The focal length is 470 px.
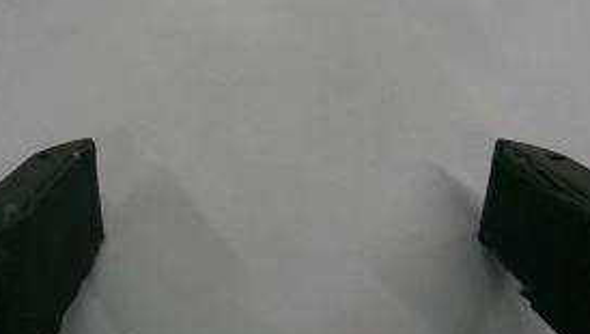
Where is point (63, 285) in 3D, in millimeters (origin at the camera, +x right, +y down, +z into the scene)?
(-37, 19, 73)

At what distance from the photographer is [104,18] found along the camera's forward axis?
0.399ft

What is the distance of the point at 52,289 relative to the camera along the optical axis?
70 millimetres

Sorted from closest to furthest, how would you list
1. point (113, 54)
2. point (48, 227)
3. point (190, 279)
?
point (48, 227)
point (190, 279)
point (113, 54)

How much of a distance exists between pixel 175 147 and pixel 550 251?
76 millimetres

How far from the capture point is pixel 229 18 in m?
0.12

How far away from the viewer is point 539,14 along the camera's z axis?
133mm

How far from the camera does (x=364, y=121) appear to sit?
11.4 centimetres

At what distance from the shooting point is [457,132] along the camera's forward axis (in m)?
0.12

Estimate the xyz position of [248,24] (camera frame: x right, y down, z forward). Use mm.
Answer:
(-13, -39, 124)

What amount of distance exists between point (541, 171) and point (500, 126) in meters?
0.04

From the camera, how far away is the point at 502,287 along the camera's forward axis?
0.331 ft

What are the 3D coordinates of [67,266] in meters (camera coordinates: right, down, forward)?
(-0.037, 0.016, 0.074)

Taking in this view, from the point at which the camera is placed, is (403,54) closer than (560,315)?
No

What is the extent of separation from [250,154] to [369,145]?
0.03 meters

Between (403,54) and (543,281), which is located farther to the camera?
(403,54)

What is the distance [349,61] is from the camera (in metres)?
0.12

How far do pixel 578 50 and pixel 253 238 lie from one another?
100 mm

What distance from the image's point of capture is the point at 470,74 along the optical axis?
0.12 m

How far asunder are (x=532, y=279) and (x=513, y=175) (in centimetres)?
1.7

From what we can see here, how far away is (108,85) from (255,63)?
0.04 meters

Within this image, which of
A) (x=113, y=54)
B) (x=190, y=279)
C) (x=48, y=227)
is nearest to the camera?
(x=48, y=227)

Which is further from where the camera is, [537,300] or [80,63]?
[80,63]
